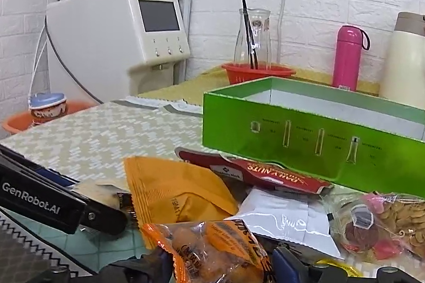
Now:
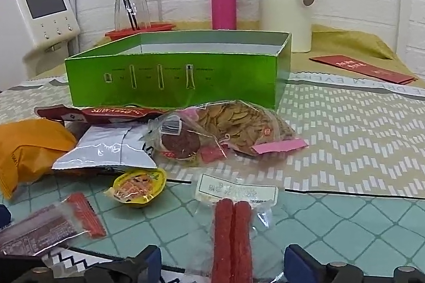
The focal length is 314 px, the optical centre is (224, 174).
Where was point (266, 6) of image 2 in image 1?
[391, 70]
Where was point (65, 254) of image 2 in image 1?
out of view
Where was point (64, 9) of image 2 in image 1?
[177, 28]
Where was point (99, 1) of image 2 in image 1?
[215, 29]
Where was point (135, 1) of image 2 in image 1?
[258, 37]
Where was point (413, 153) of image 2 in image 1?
out of view
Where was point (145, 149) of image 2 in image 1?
[332, 234]
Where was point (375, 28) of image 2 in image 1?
out of view
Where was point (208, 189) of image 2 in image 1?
out of view
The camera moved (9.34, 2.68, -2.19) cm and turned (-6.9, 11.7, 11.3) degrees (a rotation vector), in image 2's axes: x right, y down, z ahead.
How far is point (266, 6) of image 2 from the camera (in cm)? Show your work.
In image 1: (391, 70)
Lens distortion: too large to triangulate
Estimated depth: about 66.2 cm
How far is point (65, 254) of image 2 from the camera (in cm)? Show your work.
In image 1: out of view, so can't triangulate
Estimated depth: about 16.7 cm
